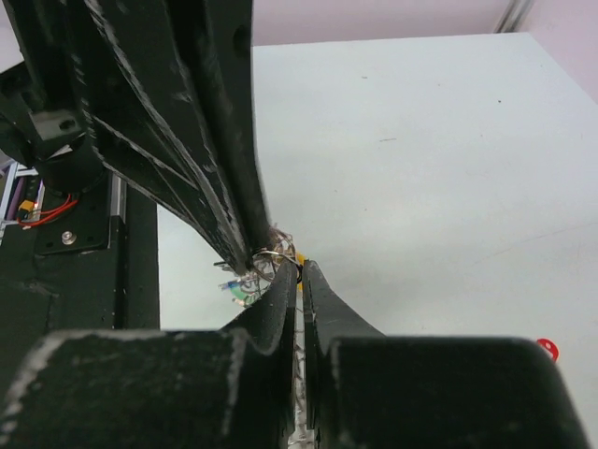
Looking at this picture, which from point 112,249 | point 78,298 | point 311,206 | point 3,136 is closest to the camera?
point 3,136

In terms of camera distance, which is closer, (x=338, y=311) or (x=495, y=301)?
(x=338, y=311)

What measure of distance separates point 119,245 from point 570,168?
0.597 meters

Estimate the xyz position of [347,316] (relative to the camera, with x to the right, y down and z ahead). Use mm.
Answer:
(11, 22, 89)

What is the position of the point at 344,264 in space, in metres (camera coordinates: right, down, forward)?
(0.045, 0.041, 0.404)

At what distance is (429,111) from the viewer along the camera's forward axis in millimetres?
552

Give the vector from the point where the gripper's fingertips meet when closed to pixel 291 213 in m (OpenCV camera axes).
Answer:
(-0.013, -0.033, 0.285)

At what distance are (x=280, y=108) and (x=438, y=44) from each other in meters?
0.341

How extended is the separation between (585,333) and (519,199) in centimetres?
17.5

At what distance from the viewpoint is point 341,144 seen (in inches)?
19.74

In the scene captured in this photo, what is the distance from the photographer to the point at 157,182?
0.499 feet

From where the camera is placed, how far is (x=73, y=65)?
0.386ft

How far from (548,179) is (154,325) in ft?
1.735

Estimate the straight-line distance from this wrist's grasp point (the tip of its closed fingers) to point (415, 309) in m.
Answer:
0.270

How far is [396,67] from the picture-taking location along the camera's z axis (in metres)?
0.606

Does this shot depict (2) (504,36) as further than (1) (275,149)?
Yes

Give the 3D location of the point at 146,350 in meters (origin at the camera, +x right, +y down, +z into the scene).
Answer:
(-0.014, 0.011, 0.033)

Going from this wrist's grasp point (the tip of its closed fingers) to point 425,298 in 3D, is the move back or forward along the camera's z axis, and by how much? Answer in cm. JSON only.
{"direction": "forward", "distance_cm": 24.0}

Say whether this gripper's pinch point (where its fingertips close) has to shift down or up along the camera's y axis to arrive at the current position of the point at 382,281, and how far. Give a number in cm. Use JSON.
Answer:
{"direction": "down", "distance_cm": 4.1}

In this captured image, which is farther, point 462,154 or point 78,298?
point 462,154

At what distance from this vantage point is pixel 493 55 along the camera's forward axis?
0.649 m

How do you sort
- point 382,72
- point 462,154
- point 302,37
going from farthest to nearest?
point 302,37 → point 382,72 → point 462,154

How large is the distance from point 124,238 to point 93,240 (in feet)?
0.103

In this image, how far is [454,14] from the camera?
2.289 feet

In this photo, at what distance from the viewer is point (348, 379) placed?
33mm

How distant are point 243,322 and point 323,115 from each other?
483 millimetres

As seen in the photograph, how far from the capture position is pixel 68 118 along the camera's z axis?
14.9cm
